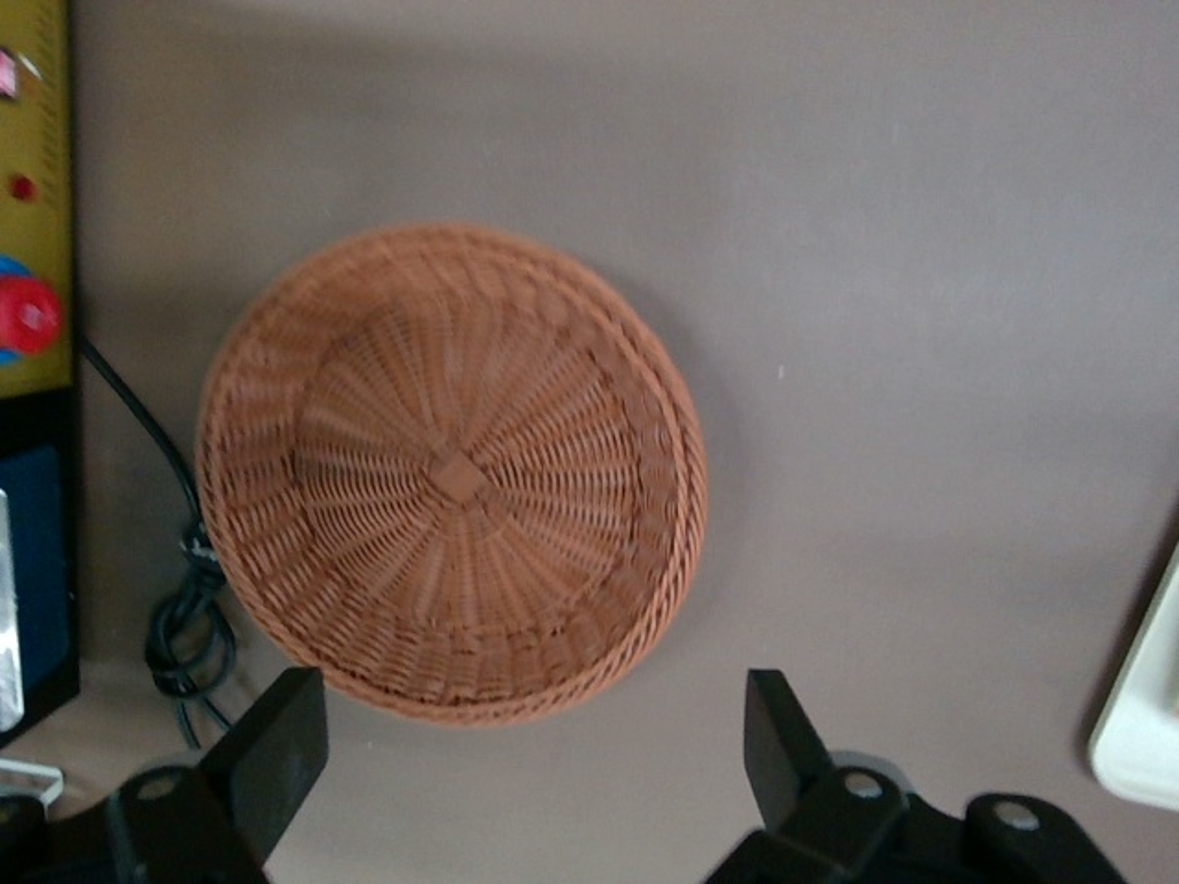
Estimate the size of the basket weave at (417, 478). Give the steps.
Physical size ≈ 28.8 cm
Edges: (203, 498), (702, 452)
Size in the image = sqrt((702 - 203)^2 + (498 - 452)^2) = 501 px
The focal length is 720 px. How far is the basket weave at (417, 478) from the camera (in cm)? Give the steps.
Distance = focal length * physical size / size in the image = 720 * 28.8 / 501 = 41.4 cm
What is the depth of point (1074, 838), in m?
0.093
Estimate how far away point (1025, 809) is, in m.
0.095
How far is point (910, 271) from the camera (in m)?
0.401
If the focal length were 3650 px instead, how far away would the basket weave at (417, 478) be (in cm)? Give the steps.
Distance = focal length * physical size / size in the image = 3650 * 28.8 / 501 = 209.8 cm
